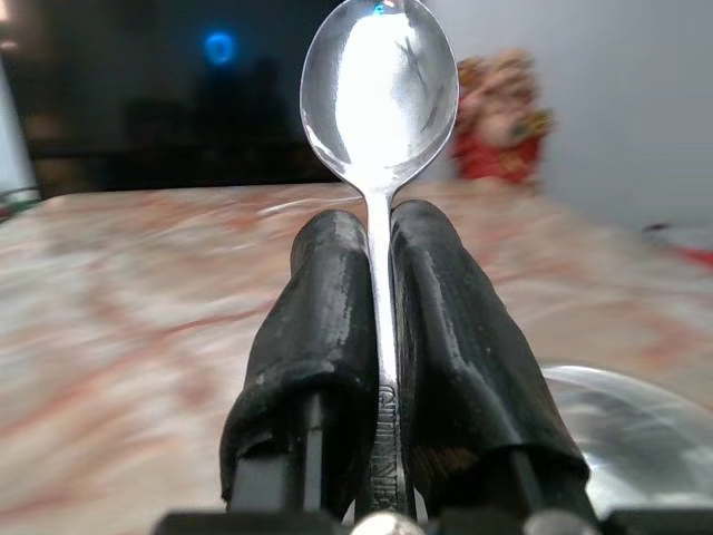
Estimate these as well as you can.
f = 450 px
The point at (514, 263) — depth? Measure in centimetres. 51.0 cm from the camera.
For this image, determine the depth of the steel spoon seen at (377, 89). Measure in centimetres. Roughly 11.7 cm.
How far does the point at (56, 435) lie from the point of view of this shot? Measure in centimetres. It's roughly 26.5 cm from the lens.
